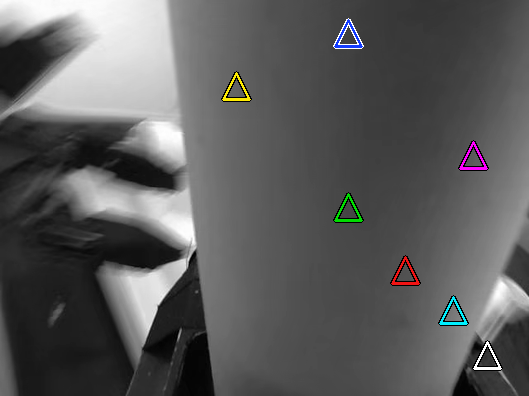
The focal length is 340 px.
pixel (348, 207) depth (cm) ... 4.2
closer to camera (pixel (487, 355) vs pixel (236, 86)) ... pixel (236, 86)
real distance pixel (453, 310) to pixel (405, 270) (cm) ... 1.4
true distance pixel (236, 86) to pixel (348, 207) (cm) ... 2.1
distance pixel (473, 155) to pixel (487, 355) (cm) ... 4.5
